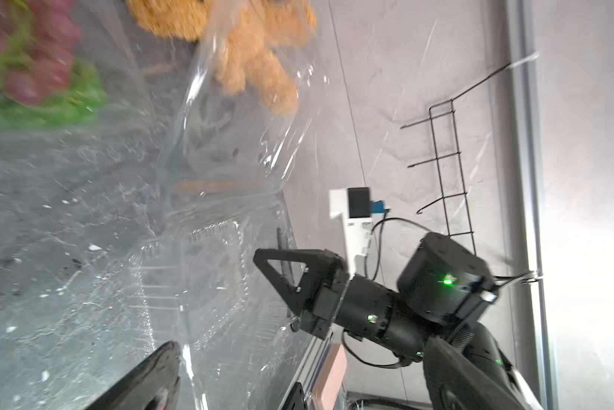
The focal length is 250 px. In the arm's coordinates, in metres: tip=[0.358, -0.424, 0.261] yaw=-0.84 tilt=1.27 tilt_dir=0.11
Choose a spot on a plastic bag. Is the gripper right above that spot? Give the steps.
Plastic bag: at (235, 136)
Where the gripper would land: (34, 346)
Offset right in the picture ≈ 0.168 m
Offset up in the picture ≈ 0.317 m
Picture right, in the arm's axes = (cos(yaw), sin(yaw)) = (cos(-0.84), sin(-0.84)) = (0.667, -0.745)
Picture up, in the arm's axes = (-sin(yaw), cos(yaw)) = (0.745, 0.667)
Move = offset right × picture right + offset up × picture up = 0.168 × (0.667, -0.745) + 0.317 × (0.745, 0.667) = (0.348, 0.086) m
New position = tip + move = (0.358, -0.424) + (0.348, 0.086) = (0.706, -0.338) m
Length of the move = √(0.348² + 0.086²) = 0.358 m
Lined up (within 0.02 m)? 0.358 ≥ 0.02, so no
